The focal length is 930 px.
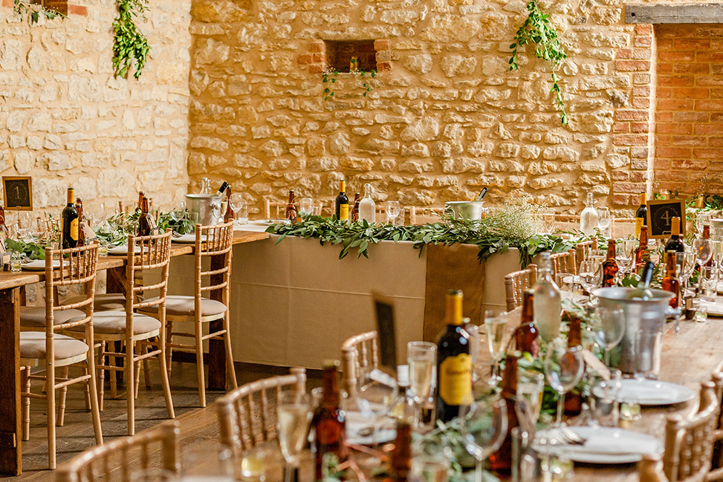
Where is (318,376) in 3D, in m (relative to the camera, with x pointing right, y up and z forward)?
(-0.27, -0.83, 5.74)

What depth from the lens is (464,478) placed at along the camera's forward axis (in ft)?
5.49

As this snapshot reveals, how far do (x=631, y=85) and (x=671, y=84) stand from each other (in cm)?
40

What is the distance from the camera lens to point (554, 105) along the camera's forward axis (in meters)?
7.36

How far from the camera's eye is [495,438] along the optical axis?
1.70 metres

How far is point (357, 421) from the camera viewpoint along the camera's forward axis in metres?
2.07

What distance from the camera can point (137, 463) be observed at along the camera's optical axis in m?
4.07

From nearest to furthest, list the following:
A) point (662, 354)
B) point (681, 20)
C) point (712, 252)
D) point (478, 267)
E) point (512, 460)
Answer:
point (512, 460), point (662, 354), point (712, 252), point (478, 267), point (681, 20)

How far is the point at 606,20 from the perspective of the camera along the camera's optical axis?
23.5ft

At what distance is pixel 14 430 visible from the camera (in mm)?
3957

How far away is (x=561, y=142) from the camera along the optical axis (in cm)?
738

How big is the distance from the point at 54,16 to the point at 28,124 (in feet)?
2.59

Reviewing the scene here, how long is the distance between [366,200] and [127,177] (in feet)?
7.59

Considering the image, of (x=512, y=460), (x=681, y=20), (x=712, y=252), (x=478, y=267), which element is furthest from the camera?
(x=681, y=20)

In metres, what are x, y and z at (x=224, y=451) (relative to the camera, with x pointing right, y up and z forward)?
(-0.23, -0.35, 1.55)

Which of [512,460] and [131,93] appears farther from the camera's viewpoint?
[131,93]

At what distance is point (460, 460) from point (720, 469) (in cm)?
85

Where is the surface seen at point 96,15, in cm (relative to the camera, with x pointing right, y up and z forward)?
(-195, 166, 689)

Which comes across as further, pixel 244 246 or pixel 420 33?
pixel 420 33

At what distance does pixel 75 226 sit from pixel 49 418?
95 centimetres

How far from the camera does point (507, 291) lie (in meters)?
3.82

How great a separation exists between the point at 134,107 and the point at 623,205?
3.94m

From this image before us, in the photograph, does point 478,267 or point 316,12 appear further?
point 316,12
